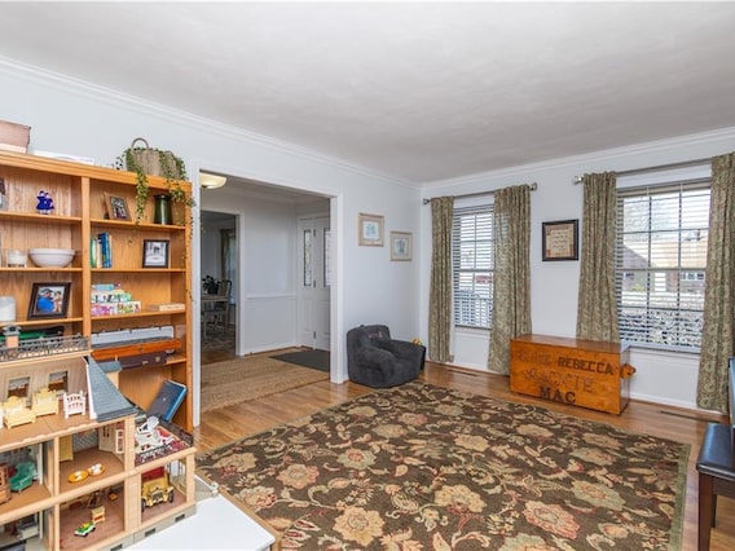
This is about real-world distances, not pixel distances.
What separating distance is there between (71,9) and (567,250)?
4.72 meters

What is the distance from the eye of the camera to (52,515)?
1.05m

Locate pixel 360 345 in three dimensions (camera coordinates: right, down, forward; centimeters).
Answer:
(-9, 82, 454)

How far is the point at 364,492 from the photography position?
2.35m

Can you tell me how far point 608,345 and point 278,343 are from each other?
472cm

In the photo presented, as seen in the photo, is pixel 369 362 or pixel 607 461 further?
pixel 369 362

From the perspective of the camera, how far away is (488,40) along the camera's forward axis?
7.14 feet

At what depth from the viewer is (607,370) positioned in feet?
12.1

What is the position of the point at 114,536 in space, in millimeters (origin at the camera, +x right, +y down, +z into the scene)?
(-728, 750, 1105)

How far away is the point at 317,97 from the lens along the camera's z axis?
286 cm

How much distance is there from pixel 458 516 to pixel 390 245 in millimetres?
3644

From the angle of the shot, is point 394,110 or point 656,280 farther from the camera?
point 656,280

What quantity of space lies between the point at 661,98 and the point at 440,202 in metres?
2.88

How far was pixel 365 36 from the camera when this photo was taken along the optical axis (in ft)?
6.96

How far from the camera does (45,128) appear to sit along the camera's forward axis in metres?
2.51

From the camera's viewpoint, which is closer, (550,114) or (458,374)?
(550,114)

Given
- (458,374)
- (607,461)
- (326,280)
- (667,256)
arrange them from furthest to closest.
(326,280) > (458,374) > (667,256) > (607,461)

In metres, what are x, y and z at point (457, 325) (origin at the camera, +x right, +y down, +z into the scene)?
(1.27, 0.71, 5.56)

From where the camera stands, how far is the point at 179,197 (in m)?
2.80

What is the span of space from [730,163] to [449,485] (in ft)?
12.4

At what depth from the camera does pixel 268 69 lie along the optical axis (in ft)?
8.04

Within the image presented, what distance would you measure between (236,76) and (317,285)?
4283 mm

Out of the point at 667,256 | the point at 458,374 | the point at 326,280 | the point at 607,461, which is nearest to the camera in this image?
the point at 607,461
